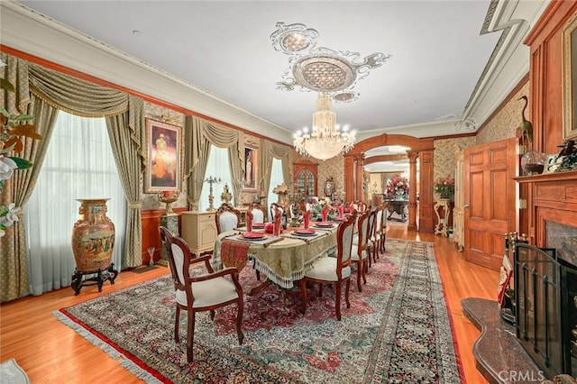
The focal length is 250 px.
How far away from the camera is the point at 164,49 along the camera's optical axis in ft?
11.2

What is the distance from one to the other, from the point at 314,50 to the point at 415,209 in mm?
6717

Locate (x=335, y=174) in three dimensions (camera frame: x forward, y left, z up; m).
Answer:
(9.00, -1.73, 0.64)

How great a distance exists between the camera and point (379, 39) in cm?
317

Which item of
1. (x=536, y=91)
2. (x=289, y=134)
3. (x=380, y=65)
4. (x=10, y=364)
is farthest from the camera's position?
(x=289, y=134)

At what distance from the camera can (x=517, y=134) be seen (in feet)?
11.4

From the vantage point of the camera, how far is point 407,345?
211cm

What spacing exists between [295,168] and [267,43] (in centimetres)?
576

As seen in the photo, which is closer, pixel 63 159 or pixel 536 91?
pixel 536 91

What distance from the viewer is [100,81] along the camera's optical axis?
3641 millimetres

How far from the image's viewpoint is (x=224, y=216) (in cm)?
343

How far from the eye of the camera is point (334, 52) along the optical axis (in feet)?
11.4

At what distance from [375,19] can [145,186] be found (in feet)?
13.9

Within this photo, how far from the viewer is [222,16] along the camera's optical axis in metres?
2.78

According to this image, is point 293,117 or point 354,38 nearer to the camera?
point 354,38

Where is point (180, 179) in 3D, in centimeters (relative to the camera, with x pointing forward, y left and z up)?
(491, 215, 24)

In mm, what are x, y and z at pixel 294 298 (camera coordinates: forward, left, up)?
(3006, -72, -1306)

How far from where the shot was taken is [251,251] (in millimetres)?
2451

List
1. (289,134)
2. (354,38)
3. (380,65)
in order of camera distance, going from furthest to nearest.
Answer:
(289,134)
(380,65)
(354,38)

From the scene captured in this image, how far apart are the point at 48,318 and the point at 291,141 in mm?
7338

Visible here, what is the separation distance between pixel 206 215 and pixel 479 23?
493cm

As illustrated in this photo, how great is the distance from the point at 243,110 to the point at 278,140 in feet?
7.00

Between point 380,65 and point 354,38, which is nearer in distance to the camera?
point 354,38
